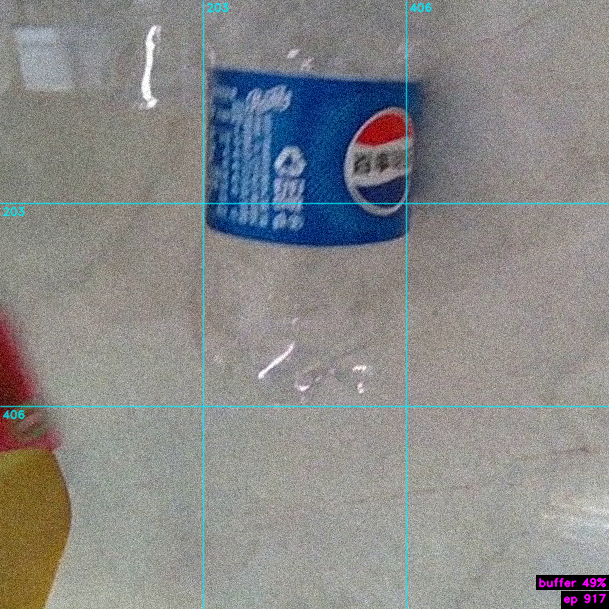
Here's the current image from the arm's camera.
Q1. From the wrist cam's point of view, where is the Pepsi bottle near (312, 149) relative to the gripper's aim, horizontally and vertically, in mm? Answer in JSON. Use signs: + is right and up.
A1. {"right_mm": -23, "up_mm": 15}

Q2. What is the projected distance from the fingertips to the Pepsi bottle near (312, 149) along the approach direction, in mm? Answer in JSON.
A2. {"answer_mm": 87}

